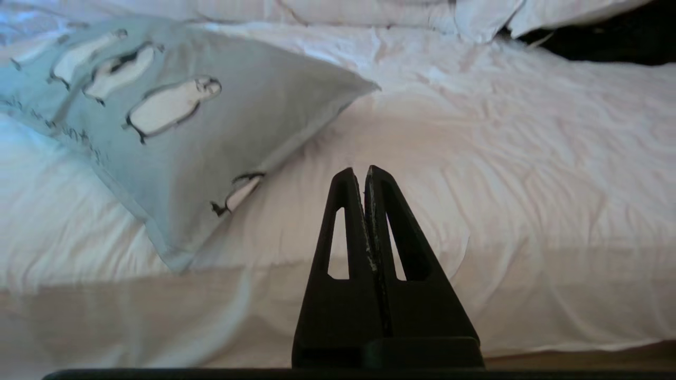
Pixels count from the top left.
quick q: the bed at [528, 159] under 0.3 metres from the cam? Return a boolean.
False
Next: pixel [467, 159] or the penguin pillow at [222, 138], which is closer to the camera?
The penguin pillow at [222, 138] is closest.
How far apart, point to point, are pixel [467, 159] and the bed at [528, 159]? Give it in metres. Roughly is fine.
Somewhere around 0.10 metres.
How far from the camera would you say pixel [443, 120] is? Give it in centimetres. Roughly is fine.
About 64 centimetres.
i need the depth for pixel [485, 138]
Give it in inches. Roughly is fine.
23 inches, roughly.
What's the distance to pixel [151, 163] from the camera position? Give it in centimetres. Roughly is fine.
Approximately 37 centimetres.
